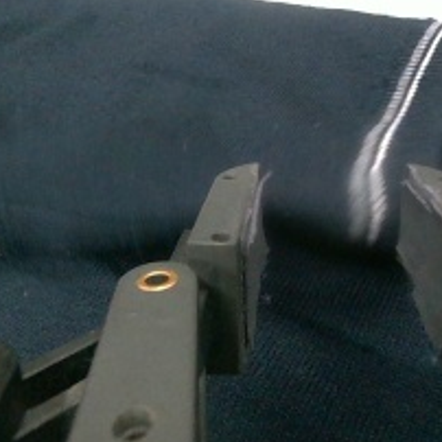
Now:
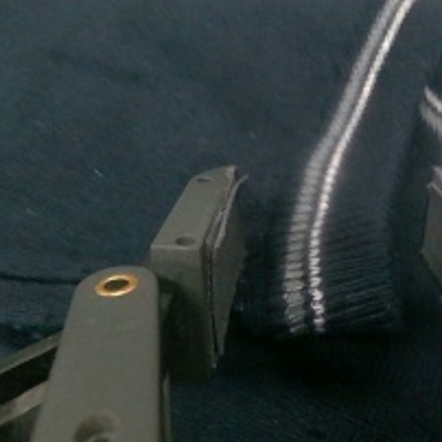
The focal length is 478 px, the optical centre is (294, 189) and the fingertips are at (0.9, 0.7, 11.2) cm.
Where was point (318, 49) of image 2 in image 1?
[369, 66]
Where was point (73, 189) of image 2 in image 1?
[167, 158]
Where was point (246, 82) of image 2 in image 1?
[308, 89]
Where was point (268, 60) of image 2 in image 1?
[326, 73]
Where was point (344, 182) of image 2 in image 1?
[385, 173]
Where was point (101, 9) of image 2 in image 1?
[183, 34]
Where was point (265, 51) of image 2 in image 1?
[324, 67]
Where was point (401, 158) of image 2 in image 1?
[434, 156]
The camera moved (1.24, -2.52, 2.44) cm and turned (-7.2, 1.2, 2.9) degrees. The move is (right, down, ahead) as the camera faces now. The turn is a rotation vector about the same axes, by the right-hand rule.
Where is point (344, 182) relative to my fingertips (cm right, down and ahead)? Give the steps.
Same point in image 1: (385, 173)
Lens distortion: small
Without the rotation = (385, 173) rotated by (7.2, -1.2, -2.9) degrees = (373, 108)
Shift in y = 108 - 182 = -74 px
Pixels from centre = 108 - 189 = -81 px
Depth = (focal length · move down - pixels from centre · move ahead) / shift = (478 · (-2.52) - (-81) · 2.44) / (-74) = (-1204.56 - (-197.64)) / (-74) = -1006.92 / (-74) = 13.6 cm
Right of the camera = (x - centre x) · depth / focal length = (344 - 294) · 13.6 / 478 = 1.4 cm
Down from the camera = (y - centre y) · depth / focal length = (182 - 189) · 13.6 / 478 = -0.2 cm
Offset = (right, down, depth) - fingertips = (1.4, -0.2, 13.6) - (0.9, 0.7, 11.2) = (0.5, -0.9, 2.4) cm
Between the fingers? no
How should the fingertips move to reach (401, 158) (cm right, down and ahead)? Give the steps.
Same point in image 1: (434, 156)
Lens distortion: small
Without the rotation = (434, 156) rotated by (7.2, -1.2, -2.9) degrees = (422, 88)
Shift in y = 88 - 158 = -70 px
Pixels from centre = 88 - 189 = -101 px
Depth = (focal length · move down - pixels from centre · move ahead) / shift = (478 · (-2.52) - (-101) · 2.44) / (-70) = (-1204.56 - (-246.44)) / (-70) = -958.12 / (-70) = 13.7 cm
Right of the camera = (x - centre x) · depth / focal length = (401 - 294) · 13.7 / 478 = 3.1 cm
Down from the camera = (y - centre y) · depth / focal length = (158 - 189) · 13.7 / 478 = -0.9 cm
Offset = (right, down, depth) - fingertips = (3.1, -0.9, 13.7) - (0.9, 0.7, 11.2) = (2.2, -1.6, 2.5) cm
Between the fingers? no
